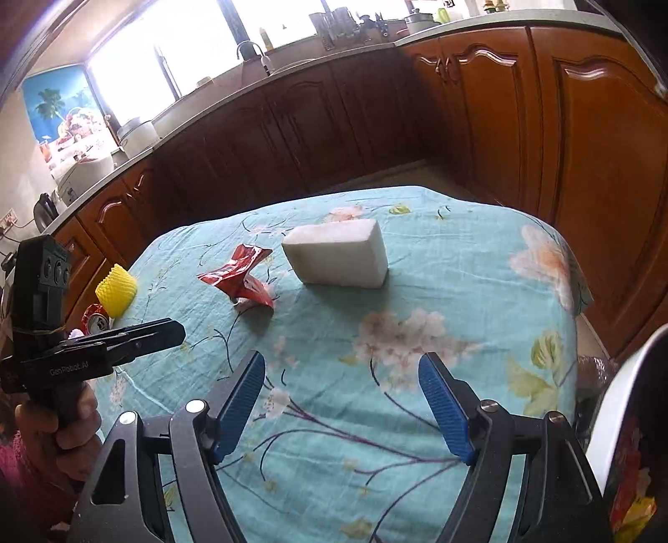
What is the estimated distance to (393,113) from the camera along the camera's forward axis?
104.8 centimetres

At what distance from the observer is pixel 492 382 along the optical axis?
117 mm

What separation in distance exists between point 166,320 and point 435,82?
3.664ft

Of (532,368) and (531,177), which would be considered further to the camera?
(531,177)

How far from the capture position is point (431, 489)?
0.091 meters

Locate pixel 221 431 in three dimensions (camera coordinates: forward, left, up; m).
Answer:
(0.066, 0.037, -0.046)

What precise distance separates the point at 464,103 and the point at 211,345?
0.969m

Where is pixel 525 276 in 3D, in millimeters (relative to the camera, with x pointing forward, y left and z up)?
(150, -133, 7)

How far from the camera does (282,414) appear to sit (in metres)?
0.148

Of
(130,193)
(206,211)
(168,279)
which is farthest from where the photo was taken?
(206,211)

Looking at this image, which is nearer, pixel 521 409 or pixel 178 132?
pixel 521 409

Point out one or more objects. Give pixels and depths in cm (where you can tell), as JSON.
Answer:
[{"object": "red can", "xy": [96, 322]}, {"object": "foam block", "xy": [340, 259], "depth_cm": 18.8}, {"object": "wrapper", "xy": [241, 275], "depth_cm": 20.1}, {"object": "yellow foam net", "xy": [117, 289]}]

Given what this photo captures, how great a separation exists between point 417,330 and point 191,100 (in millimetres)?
1906

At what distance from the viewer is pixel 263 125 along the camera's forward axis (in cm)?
102.7

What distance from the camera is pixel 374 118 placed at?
1066mm

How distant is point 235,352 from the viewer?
0.655 ft

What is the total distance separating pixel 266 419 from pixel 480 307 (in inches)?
6.26

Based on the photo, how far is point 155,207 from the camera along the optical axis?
0.971 m
